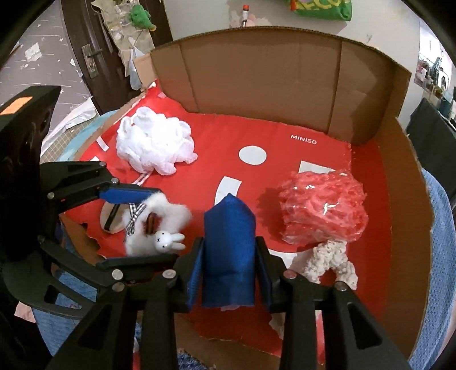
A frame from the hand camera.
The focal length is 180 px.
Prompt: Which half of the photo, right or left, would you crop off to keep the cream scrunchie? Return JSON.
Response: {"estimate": "left"}

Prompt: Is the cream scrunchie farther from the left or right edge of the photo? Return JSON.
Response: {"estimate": "left"}

